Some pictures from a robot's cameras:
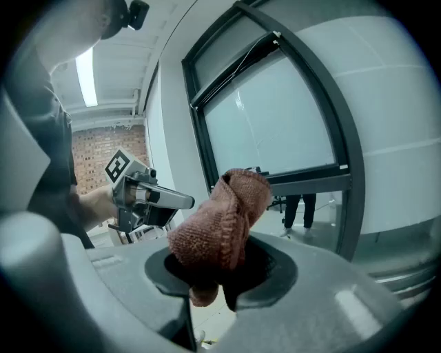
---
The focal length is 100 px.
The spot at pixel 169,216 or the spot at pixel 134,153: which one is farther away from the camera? spot at pixel 134,153
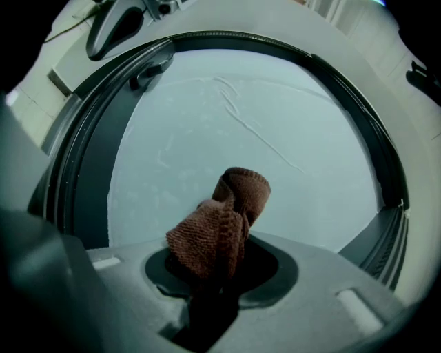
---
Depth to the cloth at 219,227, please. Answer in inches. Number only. 2.8
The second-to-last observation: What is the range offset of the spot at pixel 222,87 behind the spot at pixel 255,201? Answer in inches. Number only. 24.8
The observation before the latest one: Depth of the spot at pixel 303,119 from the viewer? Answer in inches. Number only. 16.5
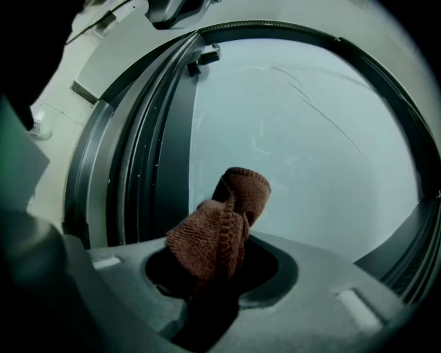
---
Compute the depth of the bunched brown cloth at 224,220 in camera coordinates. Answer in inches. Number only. 2.8
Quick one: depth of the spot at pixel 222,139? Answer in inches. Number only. 5.5
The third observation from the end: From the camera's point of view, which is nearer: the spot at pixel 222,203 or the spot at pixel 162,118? spot at pixel 222,203
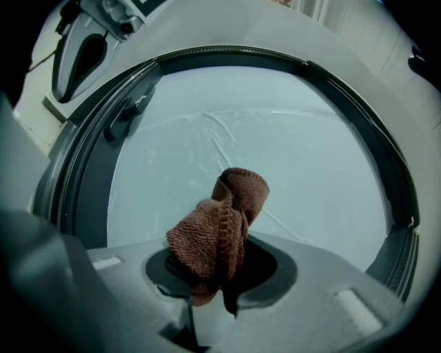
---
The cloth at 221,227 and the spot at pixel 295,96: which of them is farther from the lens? spot at pixel 295,96
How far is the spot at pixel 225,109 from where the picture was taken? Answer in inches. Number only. 7.7
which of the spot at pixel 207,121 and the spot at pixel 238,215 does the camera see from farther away spot at pixel 207,121
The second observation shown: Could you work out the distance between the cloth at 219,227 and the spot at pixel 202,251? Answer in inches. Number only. 0.9
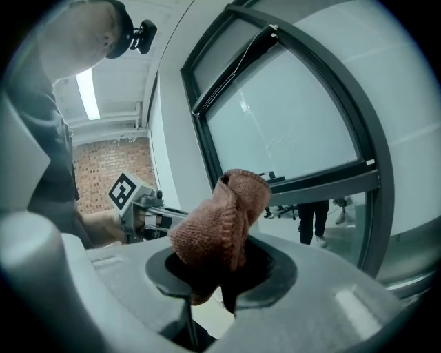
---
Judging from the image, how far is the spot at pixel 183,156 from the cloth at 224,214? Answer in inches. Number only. 31.3
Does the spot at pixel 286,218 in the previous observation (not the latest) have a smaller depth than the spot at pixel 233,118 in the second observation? Yes
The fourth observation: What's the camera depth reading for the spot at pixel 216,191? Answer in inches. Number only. 3.8
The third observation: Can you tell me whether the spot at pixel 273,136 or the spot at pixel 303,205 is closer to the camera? spot at pixel 303,205
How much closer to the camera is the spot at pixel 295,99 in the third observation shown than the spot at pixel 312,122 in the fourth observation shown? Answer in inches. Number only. 2.3
